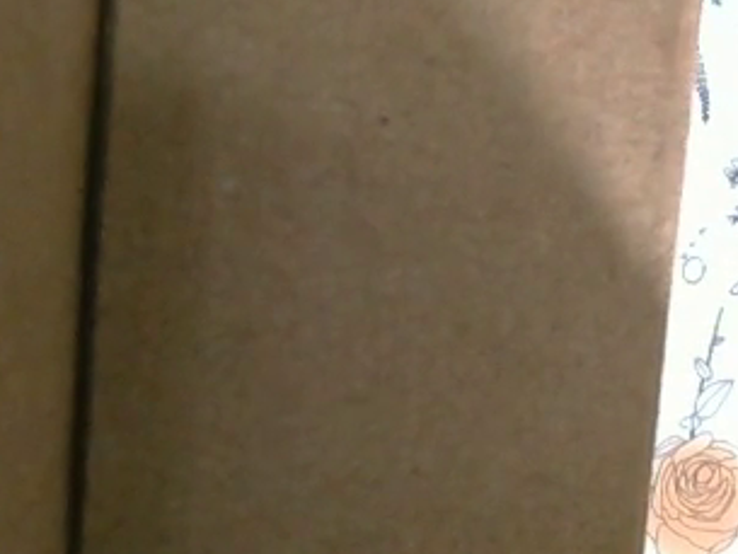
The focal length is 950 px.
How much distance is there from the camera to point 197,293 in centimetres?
6.1

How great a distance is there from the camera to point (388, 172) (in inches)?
2.45

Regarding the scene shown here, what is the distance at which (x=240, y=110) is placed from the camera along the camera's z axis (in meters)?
0.061

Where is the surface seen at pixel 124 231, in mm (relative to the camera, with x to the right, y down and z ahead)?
(-16, -3, 60)

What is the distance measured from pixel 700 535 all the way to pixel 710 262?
68 millimetres

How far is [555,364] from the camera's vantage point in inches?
2.54

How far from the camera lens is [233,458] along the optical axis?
0.062m

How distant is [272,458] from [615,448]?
2.4 cm

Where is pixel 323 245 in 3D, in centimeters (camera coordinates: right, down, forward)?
(-0.3, -0.2, 6.2)

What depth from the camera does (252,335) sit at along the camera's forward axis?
0.061 metres

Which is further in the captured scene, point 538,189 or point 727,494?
point 727,494

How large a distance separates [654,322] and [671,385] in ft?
0.588

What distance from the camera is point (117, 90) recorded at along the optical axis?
0.194 feet

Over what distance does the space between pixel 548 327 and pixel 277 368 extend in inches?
0.73

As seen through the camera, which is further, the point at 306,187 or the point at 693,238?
the point at 693,238

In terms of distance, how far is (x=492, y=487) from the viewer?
0.064 meters

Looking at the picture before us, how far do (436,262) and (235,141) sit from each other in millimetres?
15

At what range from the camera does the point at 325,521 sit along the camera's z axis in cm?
6.3

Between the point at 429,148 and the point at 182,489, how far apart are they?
28mm

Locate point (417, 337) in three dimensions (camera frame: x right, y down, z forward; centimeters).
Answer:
(0.3, 0.4, 6.3)

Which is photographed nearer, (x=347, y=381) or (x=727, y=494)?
(x=347, y=381)
